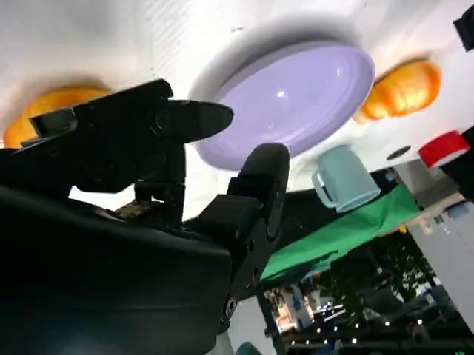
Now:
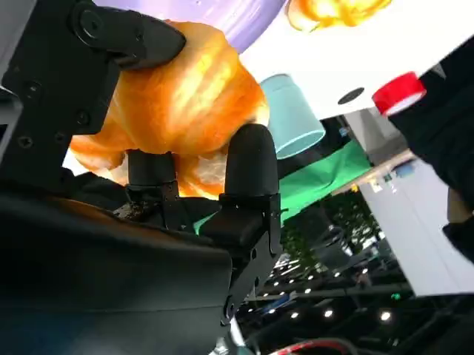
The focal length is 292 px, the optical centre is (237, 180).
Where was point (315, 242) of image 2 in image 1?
[363, 286]
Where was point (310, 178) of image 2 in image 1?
[360, 222]
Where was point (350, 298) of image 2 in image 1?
[404, 352]
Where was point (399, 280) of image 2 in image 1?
[463, 335]
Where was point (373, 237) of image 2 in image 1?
[427, 283]
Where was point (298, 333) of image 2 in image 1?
out of view
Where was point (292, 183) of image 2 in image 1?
[341, 227]
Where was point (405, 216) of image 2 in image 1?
[462, 261]
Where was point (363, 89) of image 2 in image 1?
[410, 146]
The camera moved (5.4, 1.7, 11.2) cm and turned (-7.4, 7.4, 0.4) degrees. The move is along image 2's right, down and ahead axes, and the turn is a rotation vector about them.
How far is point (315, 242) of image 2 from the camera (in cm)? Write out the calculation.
Same point in image 1: (363, 286)
Lens distortion: small
Without the rotation = (363, 286) rotated by (7.4, -7.4, -0.4) degrees = (317, 241)
Parallax in x = 317 - 315 = 2 px, too small to triangulate
Depth ≈ 230.8 cm
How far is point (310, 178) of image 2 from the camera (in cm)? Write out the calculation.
Same point in image 1: (360, 222)
Lens distortion: small
Without the rotation = (360, 222) rotated by (7.4, -7.4, -0.4) degrees = (317, 182)
Parallax in x = 317 - 310 = 7 px, too small to triangulate
Depth ≈ 101.4 cm
